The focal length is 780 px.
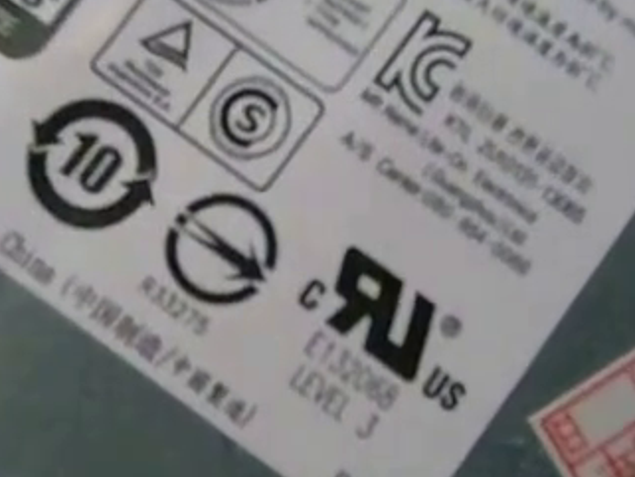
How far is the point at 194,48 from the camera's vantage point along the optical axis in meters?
0.043

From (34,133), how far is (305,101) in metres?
0.015

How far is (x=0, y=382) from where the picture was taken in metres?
0.042

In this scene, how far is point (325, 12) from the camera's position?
0.141 feet

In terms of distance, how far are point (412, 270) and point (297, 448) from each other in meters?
0.011

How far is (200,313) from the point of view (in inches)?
1.66

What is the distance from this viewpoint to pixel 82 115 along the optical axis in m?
0.042

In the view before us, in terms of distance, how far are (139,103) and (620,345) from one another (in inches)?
1.15

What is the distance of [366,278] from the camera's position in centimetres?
4.2

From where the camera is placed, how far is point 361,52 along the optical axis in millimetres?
43

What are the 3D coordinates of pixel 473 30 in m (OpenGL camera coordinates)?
(0.009, 0.012, -0.043)

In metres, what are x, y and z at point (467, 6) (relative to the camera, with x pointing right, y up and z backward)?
(0.008, 0.013, -0.043)

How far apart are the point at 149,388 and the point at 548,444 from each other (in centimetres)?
2.2

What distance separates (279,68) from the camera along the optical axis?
0.043 meters

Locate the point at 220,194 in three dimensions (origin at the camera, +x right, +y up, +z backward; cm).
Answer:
(-0.5, 0.2, -4.2)

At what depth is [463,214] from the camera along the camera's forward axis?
0.042 m

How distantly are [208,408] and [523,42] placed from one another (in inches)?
1.04
